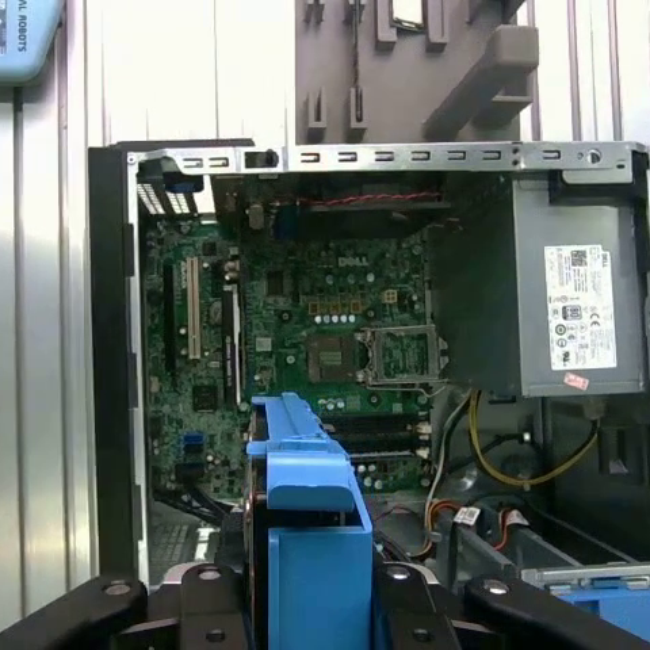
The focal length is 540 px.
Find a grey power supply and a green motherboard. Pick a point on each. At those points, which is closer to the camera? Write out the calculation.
Grey power supply: pixel (574, 299), depth ≈ 33.4 cm
Green motherboard: pixel (304, 312), depth ≈ 46.9 cm
Depths: 33.4 < 46.9
Closer: grey power supply
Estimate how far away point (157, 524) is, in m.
0.451
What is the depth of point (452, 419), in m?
0.465
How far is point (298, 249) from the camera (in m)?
0.471
